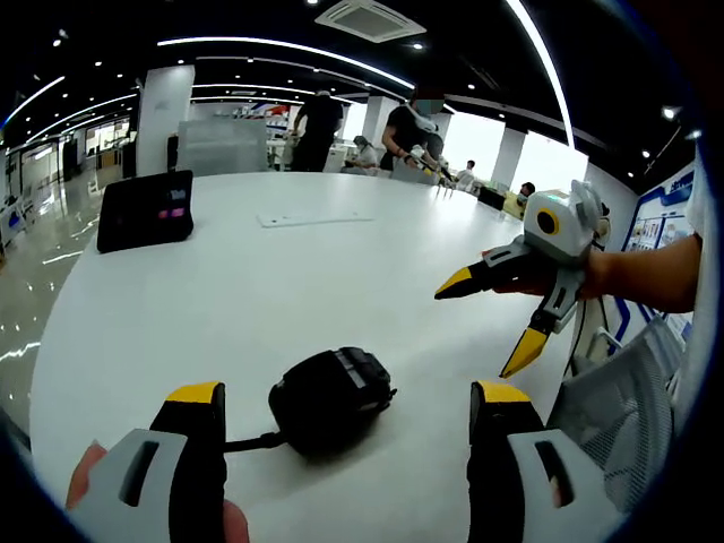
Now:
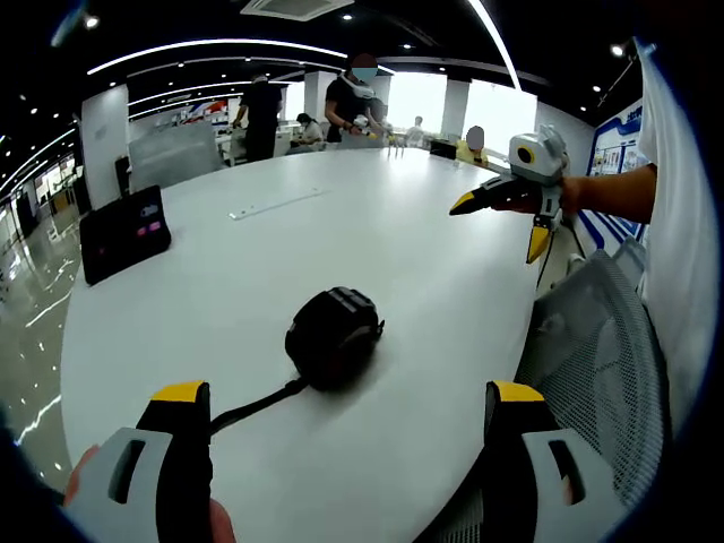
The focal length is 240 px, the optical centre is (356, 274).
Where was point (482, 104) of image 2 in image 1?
[535, 158]
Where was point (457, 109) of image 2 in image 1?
[510, 159]
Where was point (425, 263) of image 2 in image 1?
[457, 322]
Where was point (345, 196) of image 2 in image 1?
[385, 228]
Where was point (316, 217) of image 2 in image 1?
[349, 245]
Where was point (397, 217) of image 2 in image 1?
[435, 263]
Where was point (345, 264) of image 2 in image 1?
[368, 306]
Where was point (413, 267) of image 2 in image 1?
[442, 325]
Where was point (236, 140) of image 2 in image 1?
[290, 147]
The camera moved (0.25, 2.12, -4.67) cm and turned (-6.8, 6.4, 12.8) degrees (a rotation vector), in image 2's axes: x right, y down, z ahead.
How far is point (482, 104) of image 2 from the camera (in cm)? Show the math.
Same point in image 1: (535, 158)
Lens distortion: too large to triangulate
Estimated depth ≈ 388.1 cm
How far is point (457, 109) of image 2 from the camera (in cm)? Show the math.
Same point in image 1: (510, 159)
Lens distortion: too large to triangulate
Estimated depth ≈ 427.7 cm
